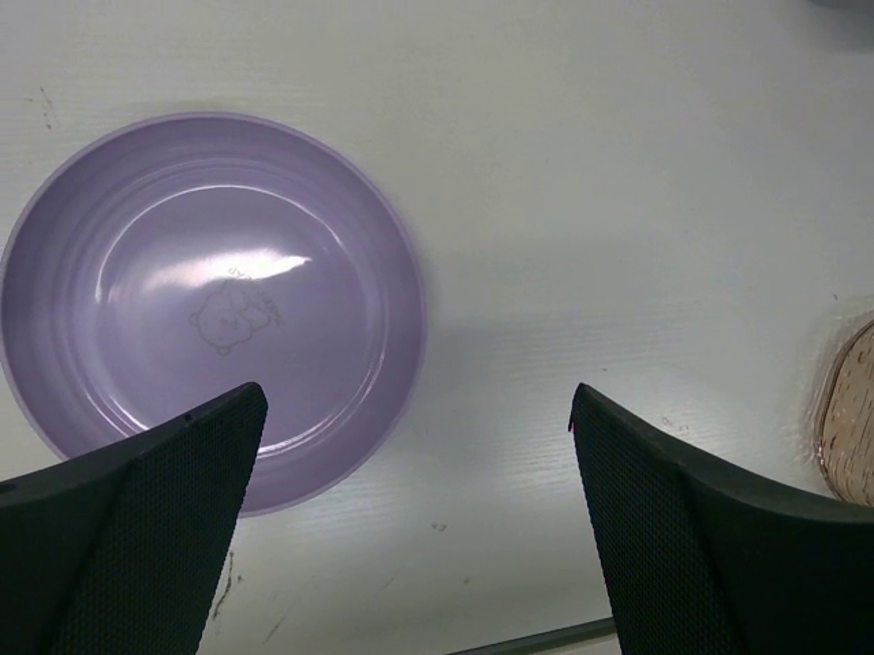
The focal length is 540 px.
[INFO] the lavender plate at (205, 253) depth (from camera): 28 cm
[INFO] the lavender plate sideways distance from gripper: Left: 11 cm
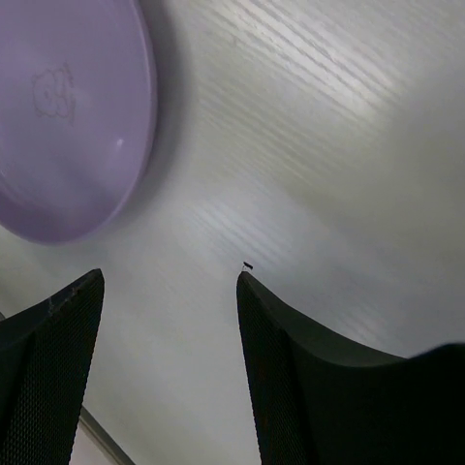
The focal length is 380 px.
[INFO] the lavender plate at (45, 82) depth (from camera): 26 cm
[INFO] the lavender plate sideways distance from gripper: Left: 9 cm
